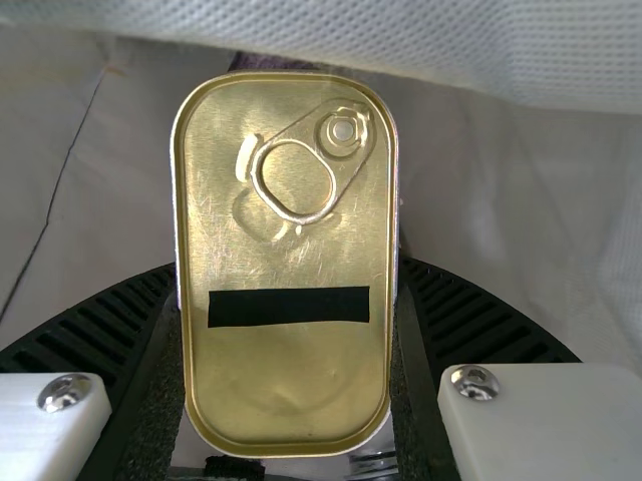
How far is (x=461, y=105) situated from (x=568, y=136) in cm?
7.7

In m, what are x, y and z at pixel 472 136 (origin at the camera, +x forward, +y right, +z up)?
(0.279, 0.108, 0.073)

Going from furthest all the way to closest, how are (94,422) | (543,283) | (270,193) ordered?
(543,283) > (270,193) > (94,422)

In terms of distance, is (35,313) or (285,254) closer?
(285,254)

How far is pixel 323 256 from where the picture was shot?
9.8cm

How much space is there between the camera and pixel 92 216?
0.875 ft

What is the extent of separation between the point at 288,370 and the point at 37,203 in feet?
0.849

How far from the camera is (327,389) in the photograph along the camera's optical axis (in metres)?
0.101

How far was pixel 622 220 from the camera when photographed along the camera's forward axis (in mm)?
246

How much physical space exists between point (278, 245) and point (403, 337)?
0.120ft

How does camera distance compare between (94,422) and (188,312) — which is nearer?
(94,422)

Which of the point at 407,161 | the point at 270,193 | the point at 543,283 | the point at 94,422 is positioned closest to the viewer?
the point at 94,422

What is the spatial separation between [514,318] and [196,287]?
74 millimetres

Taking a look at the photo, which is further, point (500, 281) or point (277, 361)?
point (500, 281)

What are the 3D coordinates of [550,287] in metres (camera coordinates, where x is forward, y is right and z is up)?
(0.233, 0.136, -0.028)

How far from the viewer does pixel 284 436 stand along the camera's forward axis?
102 mm

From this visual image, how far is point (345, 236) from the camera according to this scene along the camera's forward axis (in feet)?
0.321

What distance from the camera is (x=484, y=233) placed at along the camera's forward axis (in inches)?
9.85

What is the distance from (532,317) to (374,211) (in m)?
0.176

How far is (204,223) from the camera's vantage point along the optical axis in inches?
3.75

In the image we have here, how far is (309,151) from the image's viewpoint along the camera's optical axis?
0.094m

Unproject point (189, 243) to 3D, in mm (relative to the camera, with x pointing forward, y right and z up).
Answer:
(95, -32, -1)

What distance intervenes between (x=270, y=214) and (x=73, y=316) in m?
0.048
